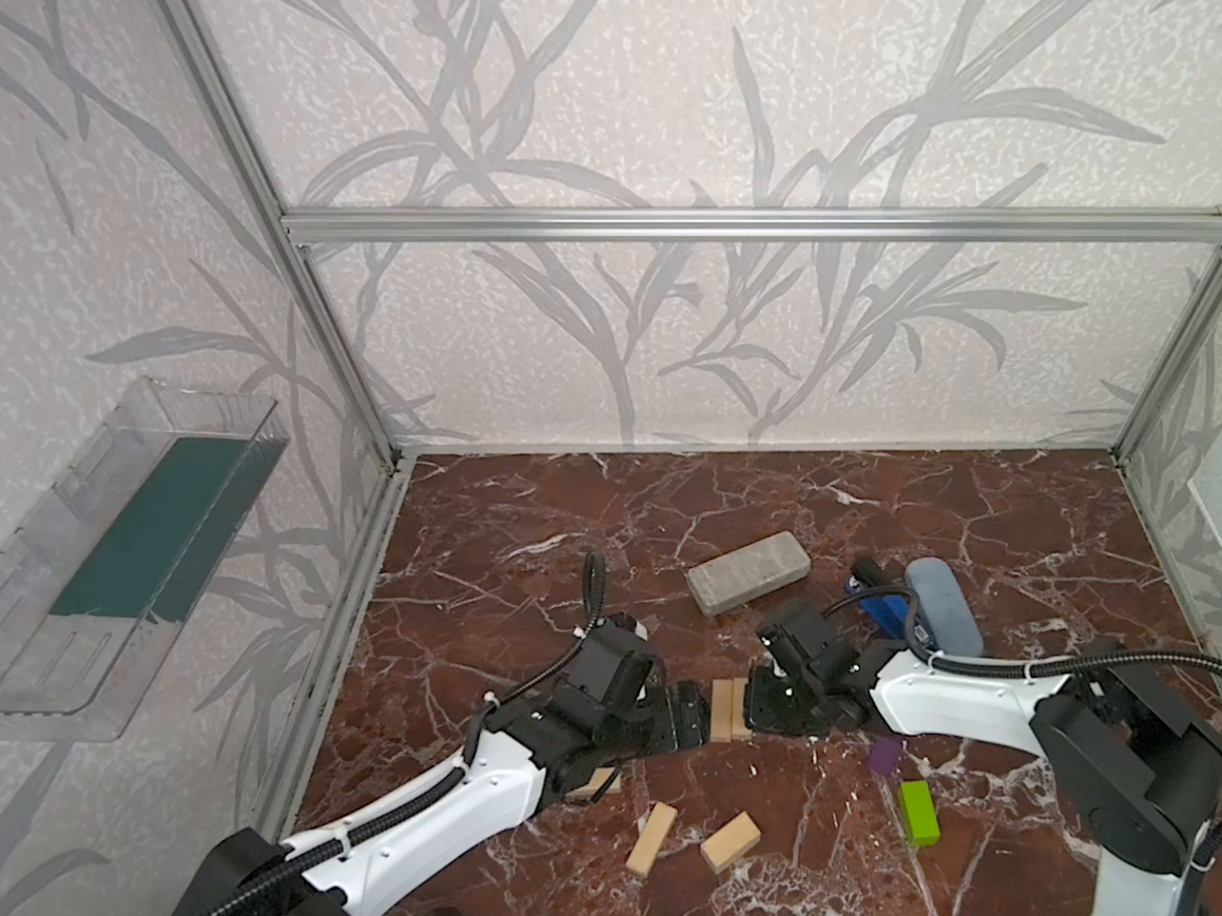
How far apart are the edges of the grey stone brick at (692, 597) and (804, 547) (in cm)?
17.1
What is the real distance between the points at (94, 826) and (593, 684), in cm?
48.6
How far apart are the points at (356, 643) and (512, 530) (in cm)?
25.6
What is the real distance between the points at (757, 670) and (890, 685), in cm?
21.9
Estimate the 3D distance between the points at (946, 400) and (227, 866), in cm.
107.8
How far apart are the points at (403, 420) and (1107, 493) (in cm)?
110.7
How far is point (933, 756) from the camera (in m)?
0.920
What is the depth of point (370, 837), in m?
0.475
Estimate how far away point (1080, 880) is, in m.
0.834
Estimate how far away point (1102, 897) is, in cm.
60.3
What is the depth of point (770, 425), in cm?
125.8
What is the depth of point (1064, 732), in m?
0.494
